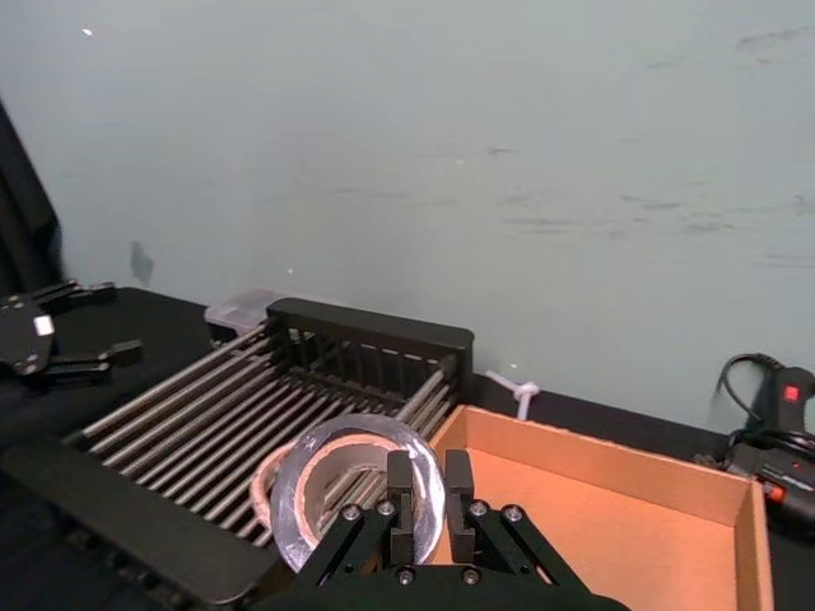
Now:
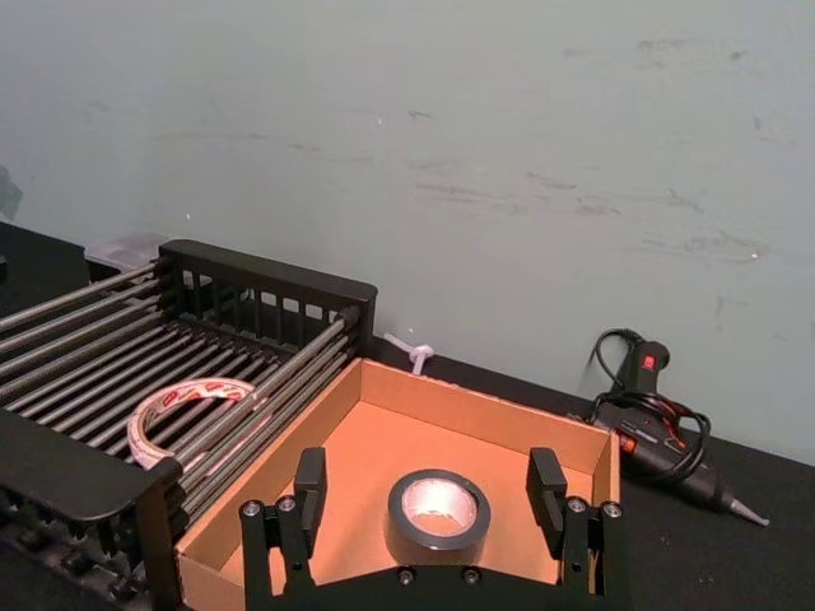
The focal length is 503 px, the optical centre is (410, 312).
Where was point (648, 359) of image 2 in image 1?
[790, 389]
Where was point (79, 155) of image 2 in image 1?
[195, 226]
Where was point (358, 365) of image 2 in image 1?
[462, 413]
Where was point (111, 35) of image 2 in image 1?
[212, 118]
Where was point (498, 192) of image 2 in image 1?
[592, 220]
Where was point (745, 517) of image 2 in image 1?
out of view
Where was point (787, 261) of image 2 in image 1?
out of view
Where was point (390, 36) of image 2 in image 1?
[463, 79]
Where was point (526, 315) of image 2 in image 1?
[637, 344]
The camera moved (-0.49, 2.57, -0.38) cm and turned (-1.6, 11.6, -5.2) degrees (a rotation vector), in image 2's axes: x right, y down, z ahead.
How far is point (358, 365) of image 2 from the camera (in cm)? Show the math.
Same point in image 1: (462, 413)
Lens distortion: small
With the camera's turn undone = (462, 413) rotated by (1.6, -11.6, 5.2) degrees = (351, 398)
Shift in y = 398 - 365 = 33 px
Pixels from centre = 398 - 312 = 86 px
Depth = (focal length · move down - pixels from centre · move ahead) / shift = (503 · 2.57 - 86 · (-0.38)) / 33 = (1292.71 - (-32.68)) / 33 = 1325.39 / 33 = 40.2 cm
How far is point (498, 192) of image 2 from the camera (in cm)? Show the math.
Same point in image 1: (592, 220)
Lens distortion: small
With the camera's turn undone = (592, 220) rotated by (1.6, -11.6, 5.2) degrees = (492, 222)
Shift in y = 222 - 192 = 30 px
Pixels from centre = 222 - 312 = -90 px
Depth = (focal length · move down - pixels from centre · move ahead) / shift = (503 · 2.57 - (-90) · (-0.38)) / 30 = (1292.71 - 34.2) / 30 = 1258.51 / 30 = 42.0 cm
